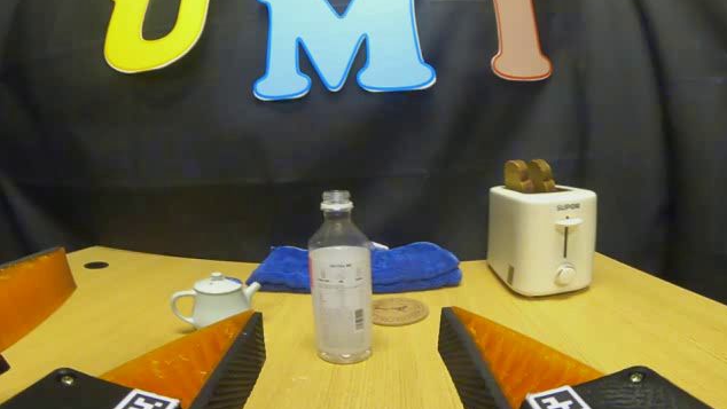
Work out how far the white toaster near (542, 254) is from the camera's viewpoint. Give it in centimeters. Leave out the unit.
42.8
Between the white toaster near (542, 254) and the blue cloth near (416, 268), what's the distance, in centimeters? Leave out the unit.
19.6
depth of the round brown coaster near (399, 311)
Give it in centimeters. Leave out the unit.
45.5
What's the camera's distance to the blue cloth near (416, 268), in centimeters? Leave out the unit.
54.9
